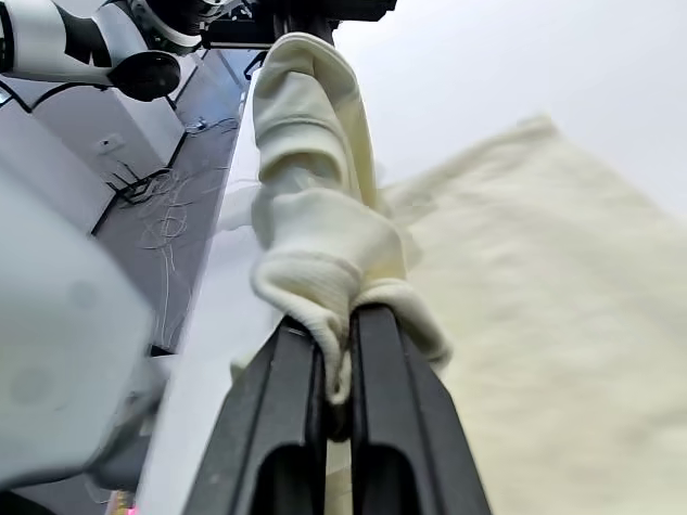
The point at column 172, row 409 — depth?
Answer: That's 25.2 centimetres.
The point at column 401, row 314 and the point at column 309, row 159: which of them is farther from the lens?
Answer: The more distant is the point at column 309, row 159.
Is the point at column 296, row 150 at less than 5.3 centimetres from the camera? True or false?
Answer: False.
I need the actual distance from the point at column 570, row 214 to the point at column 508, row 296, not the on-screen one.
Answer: 7.5 centimetres or so.
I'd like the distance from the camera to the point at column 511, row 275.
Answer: 21.0 centimetres or so.
